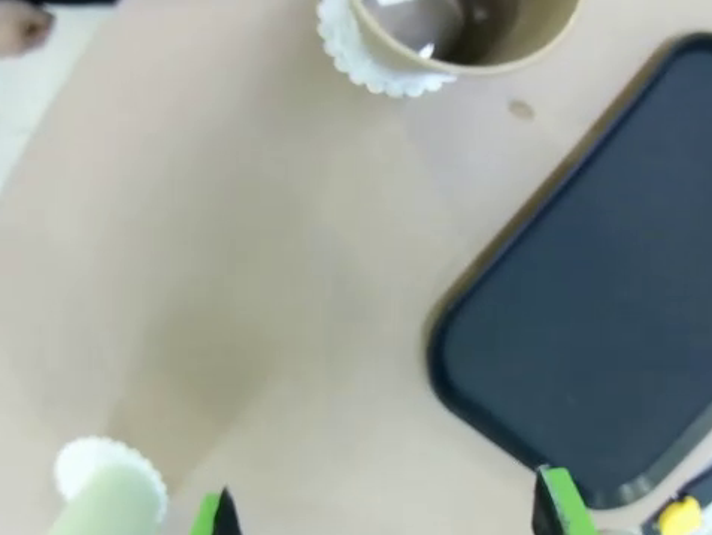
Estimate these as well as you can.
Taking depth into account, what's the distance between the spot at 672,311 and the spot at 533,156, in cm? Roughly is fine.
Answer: 16cm.
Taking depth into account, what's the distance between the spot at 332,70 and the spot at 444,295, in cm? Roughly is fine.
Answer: 16cm.
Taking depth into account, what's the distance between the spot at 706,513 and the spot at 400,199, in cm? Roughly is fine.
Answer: 67cm.
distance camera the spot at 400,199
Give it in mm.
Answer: 335mm.
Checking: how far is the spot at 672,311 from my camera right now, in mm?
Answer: 360mm.
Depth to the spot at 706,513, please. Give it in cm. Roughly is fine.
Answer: 61cm.
